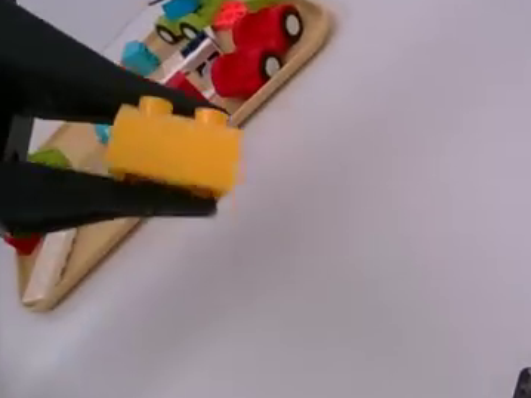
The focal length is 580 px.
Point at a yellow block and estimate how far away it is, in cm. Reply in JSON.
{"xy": [159, 147], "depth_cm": 14.8}
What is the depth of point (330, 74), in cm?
45.0
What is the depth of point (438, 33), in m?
0.401
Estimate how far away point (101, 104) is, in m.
0.165
